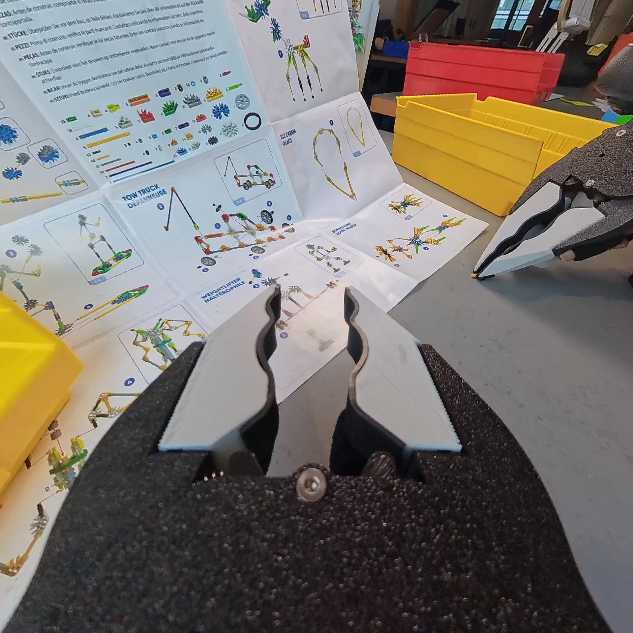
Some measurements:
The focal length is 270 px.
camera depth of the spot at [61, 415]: 7 inches
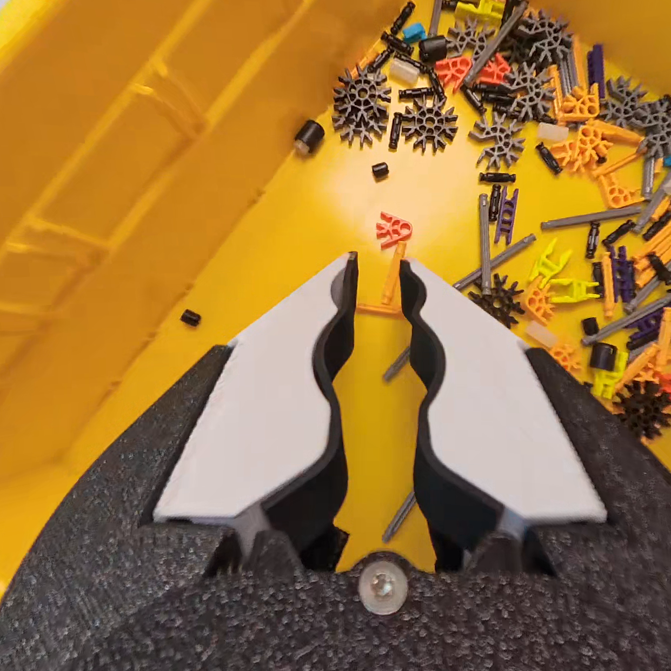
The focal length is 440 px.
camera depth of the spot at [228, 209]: 7 inches
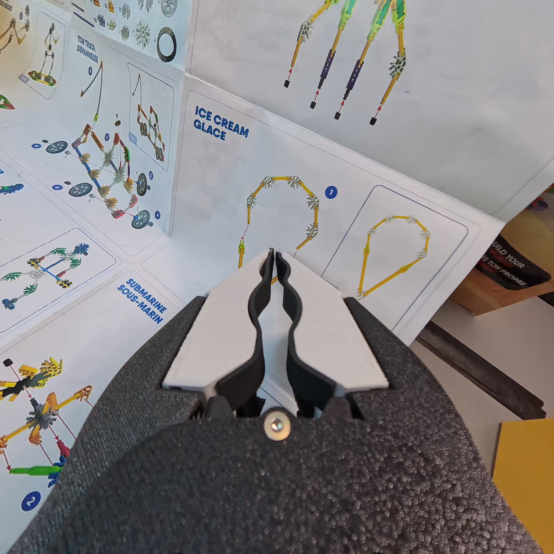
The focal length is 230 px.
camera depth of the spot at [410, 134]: 4 inches
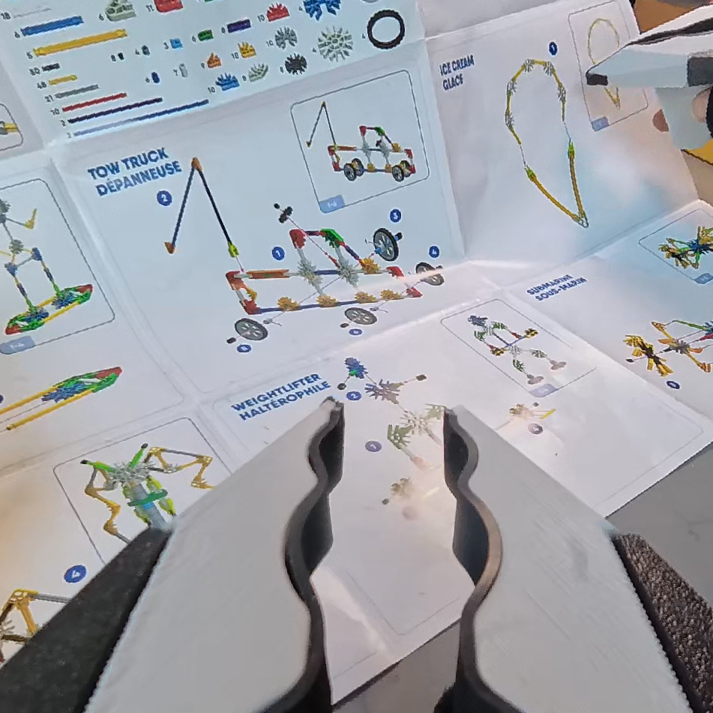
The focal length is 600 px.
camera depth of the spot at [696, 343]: 13 inches
